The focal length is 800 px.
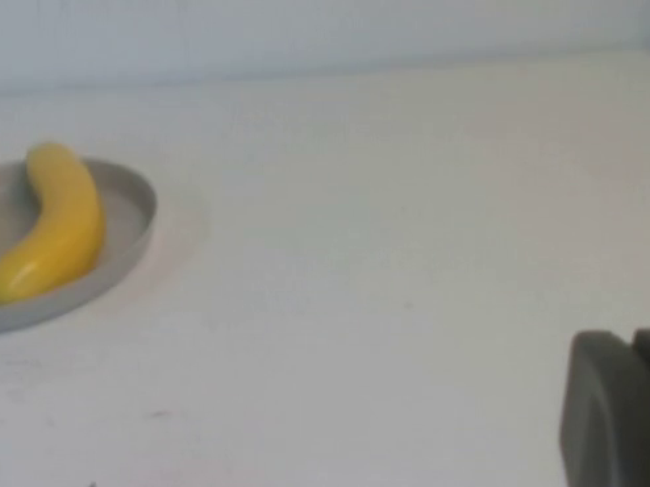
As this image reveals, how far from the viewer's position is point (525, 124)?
23.61 inches

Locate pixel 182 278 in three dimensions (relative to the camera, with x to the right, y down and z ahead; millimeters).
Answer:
(-82, 20, 460)

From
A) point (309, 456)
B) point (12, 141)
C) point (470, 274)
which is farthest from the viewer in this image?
point (12, 141)

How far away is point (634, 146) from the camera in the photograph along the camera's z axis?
562 mm

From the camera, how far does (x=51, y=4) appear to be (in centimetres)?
63.1

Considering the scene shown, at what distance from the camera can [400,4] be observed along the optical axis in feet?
2.17

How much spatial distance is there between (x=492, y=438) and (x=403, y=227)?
0.17 metres

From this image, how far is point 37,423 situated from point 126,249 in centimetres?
12.6

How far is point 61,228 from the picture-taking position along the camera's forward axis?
0.43 meters

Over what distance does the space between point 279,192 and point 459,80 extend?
8.98 inches

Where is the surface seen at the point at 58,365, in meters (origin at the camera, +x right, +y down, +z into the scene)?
(-0.134, 0.061, 0.403)

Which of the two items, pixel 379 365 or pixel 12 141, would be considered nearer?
pixel 379 365

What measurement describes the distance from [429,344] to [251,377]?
91mm

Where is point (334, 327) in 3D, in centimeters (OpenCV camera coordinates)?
(0.5, 4.4, 41.7)

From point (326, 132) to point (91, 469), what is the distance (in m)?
0.33

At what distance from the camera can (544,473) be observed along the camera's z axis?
1.068 feet

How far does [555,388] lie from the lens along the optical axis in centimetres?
36.5

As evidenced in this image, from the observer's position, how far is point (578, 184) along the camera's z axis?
52.3 cm

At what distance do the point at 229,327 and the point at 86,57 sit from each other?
0.34 meters

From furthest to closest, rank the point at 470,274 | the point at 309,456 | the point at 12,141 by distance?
the point at 12,141 > the point at 470,274 > the point at 309,456

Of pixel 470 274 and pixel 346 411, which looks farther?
pixel 470 274

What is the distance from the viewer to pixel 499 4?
0.67 m

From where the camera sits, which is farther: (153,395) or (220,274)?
(220,274)
